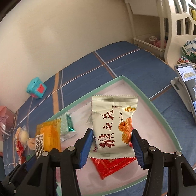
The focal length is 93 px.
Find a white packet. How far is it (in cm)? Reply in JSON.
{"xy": [113, 120], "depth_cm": 11.2}
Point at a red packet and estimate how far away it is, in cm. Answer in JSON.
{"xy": [113, 165], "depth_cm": 15.1}
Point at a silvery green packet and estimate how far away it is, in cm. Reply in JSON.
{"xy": [67, 128], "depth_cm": 20.1}
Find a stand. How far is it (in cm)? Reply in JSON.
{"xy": [182, 93], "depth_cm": 19.5}
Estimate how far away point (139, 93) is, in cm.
20.5
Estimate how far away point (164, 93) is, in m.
0.213
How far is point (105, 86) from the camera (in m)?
0.240
